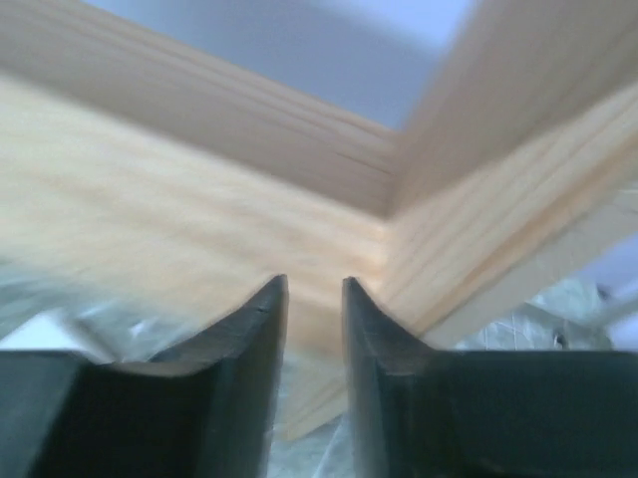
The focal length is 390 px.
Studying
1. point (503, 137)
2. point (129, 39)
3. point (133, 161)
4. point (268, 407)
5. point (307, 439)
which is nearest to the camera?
point (268, 407)

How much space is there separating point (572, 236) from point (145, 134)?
222mm

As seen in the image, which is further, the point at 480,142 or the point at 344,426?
the point at 344,426

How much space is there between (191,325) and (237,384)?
0.107 m

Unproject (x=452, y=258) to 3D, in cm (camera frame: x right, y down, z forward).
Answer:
(4.8, 0.8, 15.1)

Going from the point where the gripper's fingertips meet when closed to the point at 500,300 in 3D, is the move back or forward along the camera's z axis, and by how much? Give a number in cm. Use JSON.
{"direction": "back", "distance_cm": 2.5}

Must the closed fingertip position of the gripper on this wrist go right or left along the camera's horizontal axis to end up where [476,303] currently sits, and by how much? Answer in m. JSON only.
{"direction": "right", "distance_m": 0.055}

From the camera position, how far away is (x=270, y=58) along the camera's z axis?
1.536 ft

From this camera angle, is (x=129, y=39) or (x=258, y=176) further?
(x=129, y=39)

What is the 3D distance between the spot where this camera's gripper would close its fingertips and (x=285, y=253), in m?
0.066

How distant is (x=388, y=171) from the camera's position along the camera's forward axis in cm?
27.9

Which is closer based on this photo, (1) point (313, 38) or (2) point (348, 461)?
(2) point (348, 461)

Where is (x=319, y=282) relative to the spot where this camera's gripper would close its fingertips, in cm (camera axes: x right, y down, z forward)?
(0.1, 0.6, 6.0)

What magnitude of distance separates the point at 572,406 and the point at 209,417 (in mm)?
52

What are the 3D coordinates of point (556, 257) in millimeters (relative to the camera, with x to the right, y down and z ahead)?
(62, 6, 104)

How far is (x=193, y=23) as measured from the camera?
456mm

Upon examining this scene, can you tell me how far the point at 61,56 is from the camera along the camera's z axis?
24.3 centimetres

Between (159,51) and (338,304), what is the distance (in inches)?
8.58

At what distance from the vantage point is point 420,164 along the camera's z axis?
22.5 cm

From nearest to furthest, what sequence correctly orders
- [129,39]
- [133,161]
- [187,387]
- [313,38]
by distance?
[187,387]
[133,161]
[129,39]
[313,38]

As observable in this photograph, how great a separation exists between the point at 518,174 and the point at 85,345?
1.155 ft

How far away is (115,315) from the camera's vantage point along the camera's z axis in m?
0.372

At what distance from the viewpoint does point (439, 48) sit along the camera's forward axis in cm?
41.7

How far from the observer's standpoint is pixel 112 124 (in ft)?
0.740

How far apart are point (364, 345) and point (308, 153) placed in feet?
0.643

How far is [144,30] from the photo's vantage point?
0.281 meters

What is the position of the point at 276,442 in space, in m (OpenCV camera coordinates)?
(-0.046, 0.188, 0.355)
